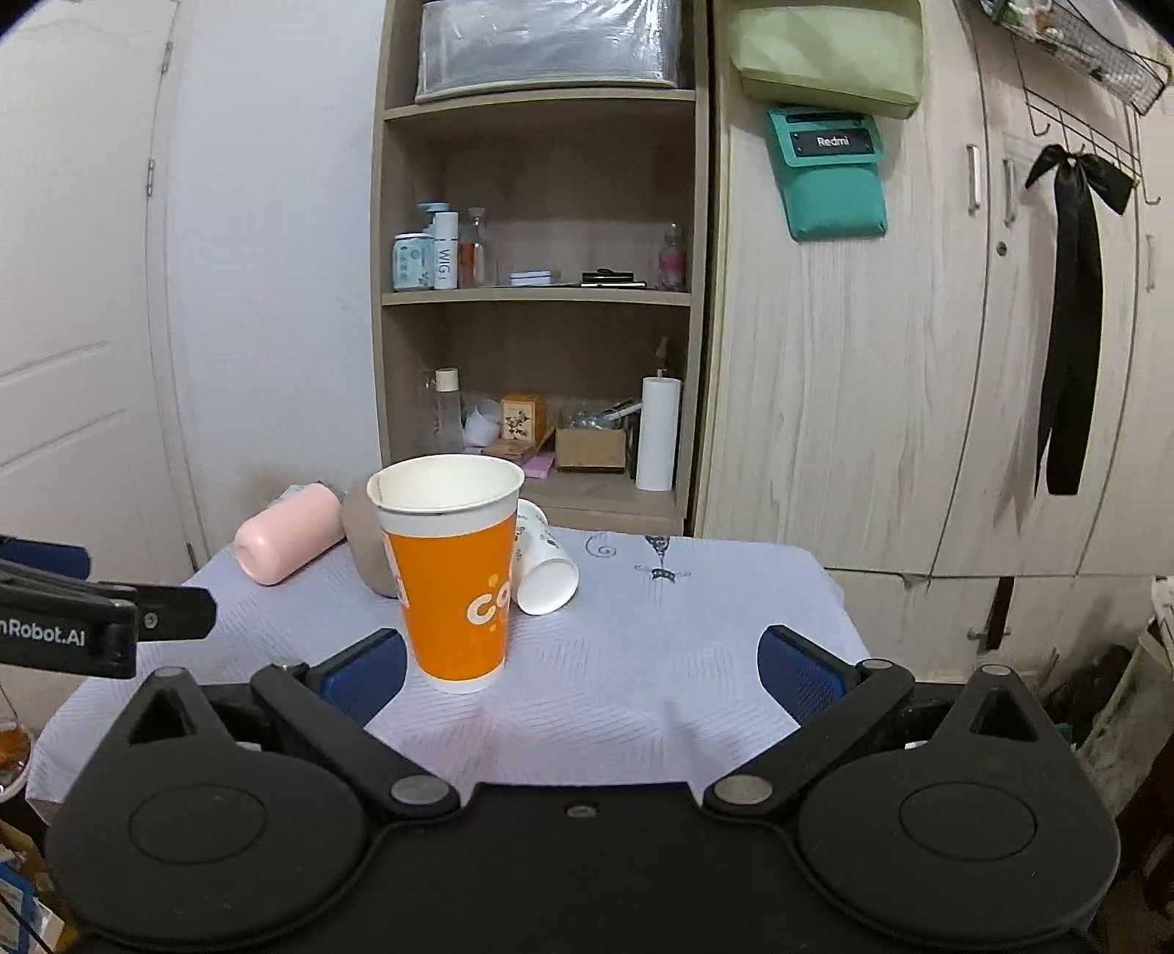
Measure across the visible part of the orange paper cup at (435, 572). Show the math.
Actual size: about 13.9 cm
Opposite edges: (425, 674), (448, 455)
Apparent size = sqrt((448 - 425)^2 + (674 - 455)^2) = 220 px
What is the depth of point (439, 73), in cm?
58.1
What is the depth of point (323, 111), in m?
0.917
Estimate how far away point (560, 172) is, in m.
0.873
